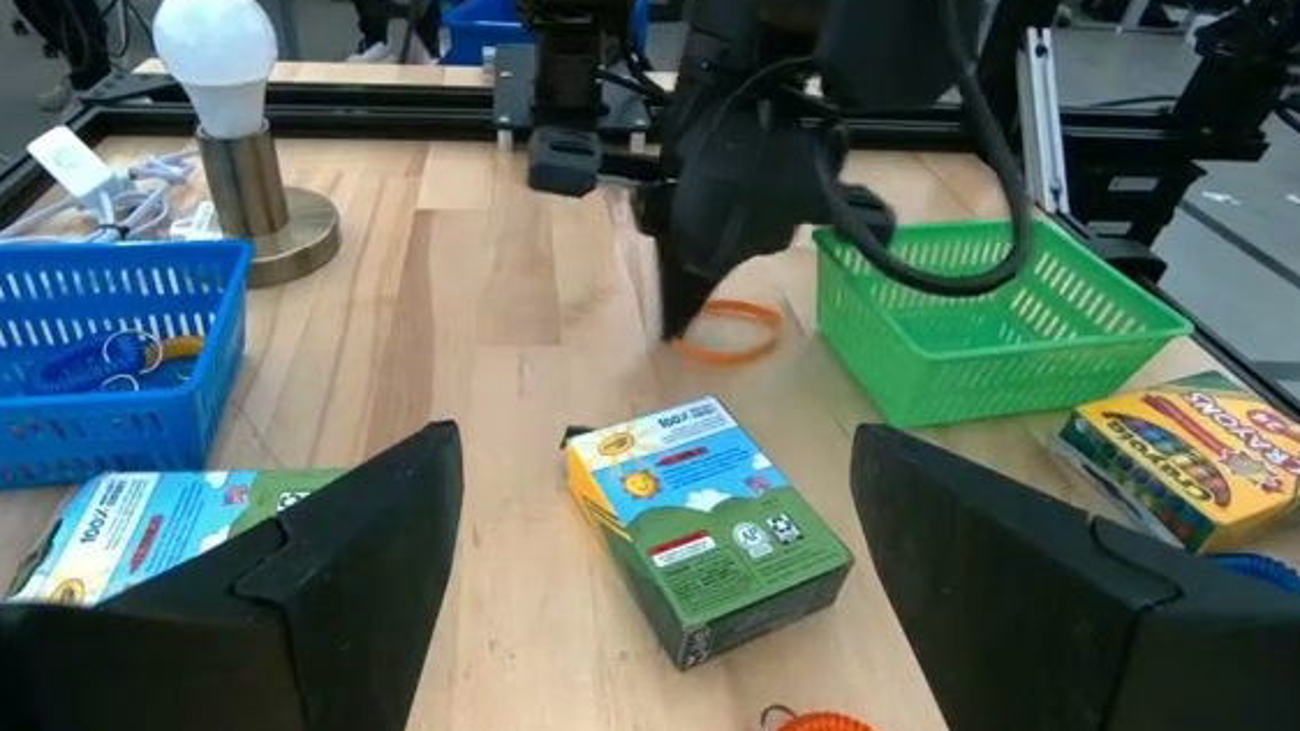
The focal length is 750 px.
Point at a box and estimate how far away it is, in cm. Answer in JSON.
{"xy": [725, 549], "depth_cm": 26.9}
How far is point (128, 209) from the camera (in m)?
0.47
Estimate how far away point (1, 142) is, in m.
2.38
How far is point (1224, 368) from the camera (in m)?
0.42
